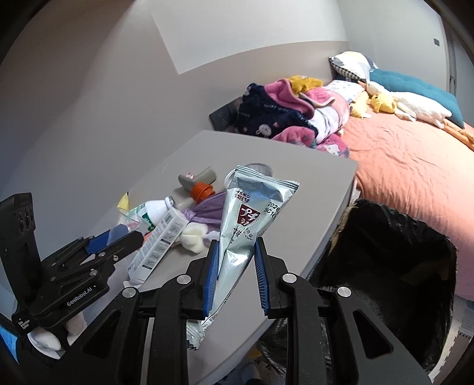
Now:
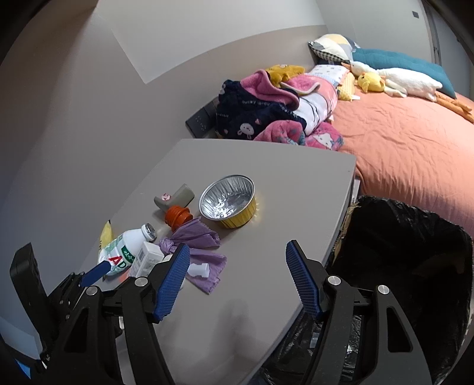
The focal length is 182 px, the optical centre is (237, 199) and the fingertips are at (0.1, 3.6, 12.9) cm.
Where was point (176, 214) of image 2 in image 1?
[201, 190]
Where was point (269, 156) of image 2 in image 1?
[284, 154]
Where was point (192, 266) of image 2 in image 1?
[211, 233]
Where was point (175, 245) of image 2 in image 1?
[198, 216]
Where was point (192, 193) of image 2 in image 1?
[215, 175]
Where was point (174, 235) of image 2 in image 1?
[197, 207]
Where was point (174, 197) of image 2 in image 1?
[199, 177]
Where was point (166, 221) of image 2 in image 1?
[192, 194]
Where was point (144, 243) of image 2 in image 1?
[172, 210]
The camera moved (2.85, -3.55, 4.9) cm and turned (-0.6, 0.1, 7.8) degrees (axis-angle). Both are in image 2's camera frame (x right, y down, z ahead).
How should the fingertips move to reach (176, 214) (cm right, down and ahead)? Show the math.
Same point in image 1: (201, 190)
Lens distortion: too large to triangulate
Estimated depth ≈ 26.5 cm
Right of the camera ≈ -9.3 cm
Down from the camera ≈ 2.3 cm
From the fingertips = (right, down, depth) − fingertips = (-9.3, 2.3, 26.5) − (0.1, 3.6, 12.9) = (-9.4, -1.3, 13.6) cm
If I closed now, would that point be between the fingertips? no
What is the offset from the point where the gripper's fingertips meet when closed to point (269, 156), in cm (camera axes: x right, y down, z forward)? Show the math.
Same point in image 1: (284, 154)
Lens distortion: too large to triangulate
Estimated depth ≈ 32.2 cm
Right of the camera ≈ 5.8 cm
Down from the camera ≈ -7.8 cm
From the fingertips = (right, down, depth) − fingertips = (5.8, -7.8, 32.2) − (0.1, 3.6, 12.9) = (5.7, -11.4, 19.3) cm
If I closed now, would that point be between the fingertips? no
